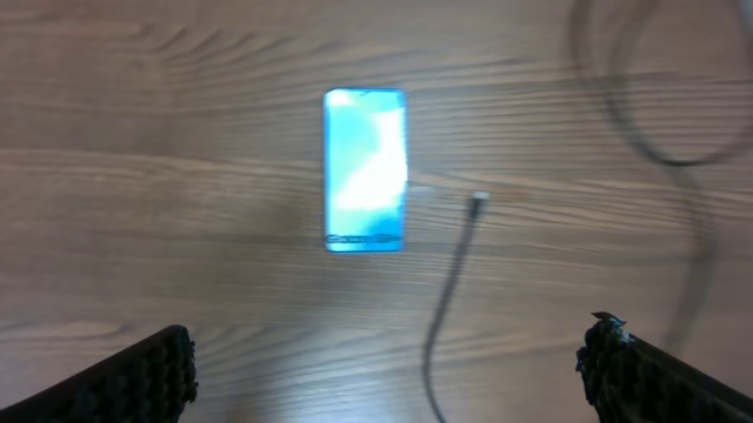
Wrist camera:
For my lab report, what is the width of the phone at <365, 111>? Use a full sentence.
The phone at <365, 111> is approximately 8.0cm in width.

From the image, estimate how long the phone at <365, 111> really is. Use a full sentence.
At its longest, the phone at <365, 111> measures roughly 15.8cm.

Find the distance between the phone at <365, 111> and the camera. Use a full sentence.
The distance between the lens and the phone at <365, 111> is 36.9cm.

